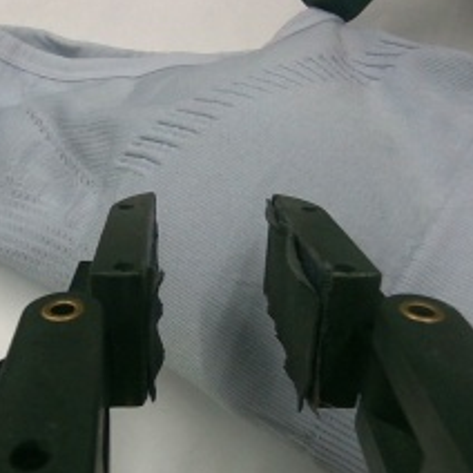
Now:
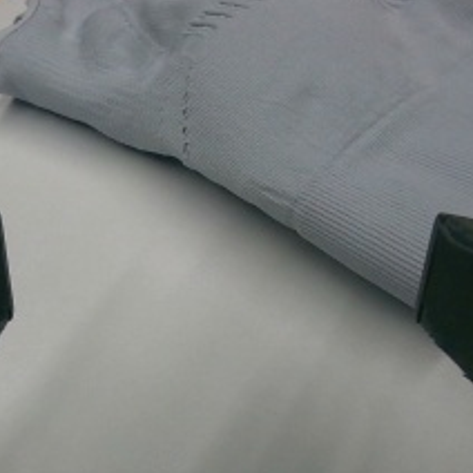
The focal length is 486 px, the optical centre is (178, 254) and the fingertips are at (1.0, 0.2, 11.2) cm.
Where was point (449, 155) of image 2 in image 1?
out of view
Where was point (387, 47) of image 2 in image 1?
[379, 154]
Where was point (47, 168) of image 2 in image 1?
out of view
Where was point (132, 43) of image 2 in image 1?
[53, 162]
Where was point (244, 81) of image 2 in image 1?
[209, 248]
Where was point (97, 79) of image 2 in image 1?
[15, 217]
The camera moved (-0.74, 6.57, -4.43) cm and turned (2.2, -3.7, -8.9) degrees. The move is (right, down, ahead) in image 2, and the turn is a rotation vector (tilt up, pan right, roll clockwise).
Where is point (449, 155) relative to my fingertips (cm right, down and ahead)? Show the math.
Same point in image 1: out of view, so can't triangulate
Depth by eye ≈ 15.7 cm
Right of the camera = (x - centre x) * depth / focal length = (449 - 178) * 15.7 / 486 = 8.8 cm
Down from the camera = (y - centre y) * depth / focal length = (155 - 254) * 15.7 / 486 = -3.2 cm
From the fingertips = (right, down, depth) - fingertips = (8.8, -3.2, 15.7) - (1.0, 0.2, 11.2) = (7.8, -3.4, 4.5) cm
Is that point where the fingertips would close? no
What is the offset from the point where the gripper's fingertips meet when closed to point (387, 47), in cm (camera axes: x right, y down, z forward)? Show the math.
Same point in image 1: (379, 154)
Lens distortion: small
With the camera's turn undone = (379, 154) rotated by (-2.2, 3.7, 8.9) degrees = (427, 206)
Shift in y = 206 - 47 = 159 px
Pixels from centre = 206 - 254 = -48 px
Depth = (focal length * move down - pixels from centre * move ahead) / shift = (486 * 6.57 - (-48) * (-4.43)) / 159 = (3193.02 - 212.64) / 159 = 2980.38 / 159 = 18.7 cm
Right of the camera = (x - centre x) * depth / focal length = (387 - 178) * 18.7 / 486 = 8.0 cm
Down from the camera = (y - centre y) * depth / focal length = (47 - 254) * 18.7 / 486 = -8.0 cm
From the fingertips = (right, down, depth) - fingertips = (8.0, -8.0, 18.7) - (1.0, 0.2, 11.2) = (7.0, -8.2, 7.5) cm
Is that point where the fingertips would close? no
